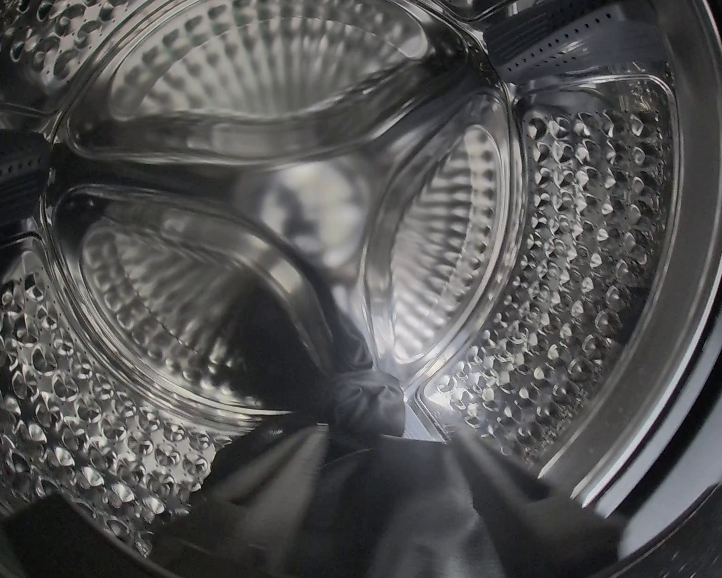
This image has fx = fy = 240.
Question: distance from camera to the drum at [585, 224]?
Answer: 17.9 centimeters

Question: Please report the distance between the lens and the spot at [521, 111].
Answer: 20.2 centimeters

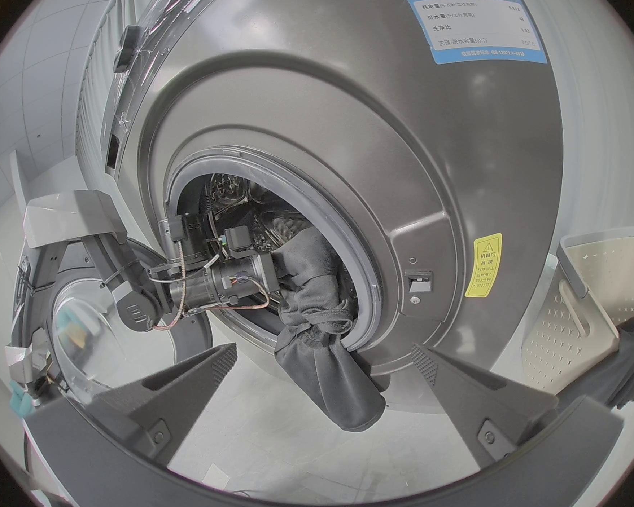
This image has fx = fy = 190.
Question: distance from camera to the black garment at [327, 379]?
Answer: 24.5 centimeters

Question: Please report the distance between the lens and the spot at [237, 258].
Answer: 22.6 centimeters

